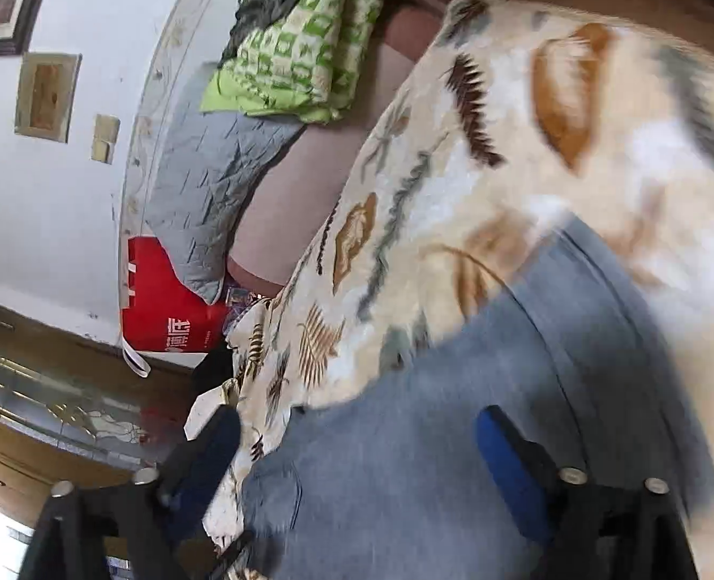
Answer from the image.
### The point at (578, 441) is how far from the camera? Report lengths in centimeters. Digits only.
13.0

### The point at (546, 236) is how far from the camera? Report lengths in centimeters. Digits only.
19.6

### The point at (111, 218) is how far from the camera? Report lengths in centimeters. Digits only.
92.1

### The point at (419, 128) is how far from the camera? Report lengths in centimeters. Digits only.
39.8

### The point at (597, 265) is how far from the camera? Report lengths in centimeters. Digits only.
14.9

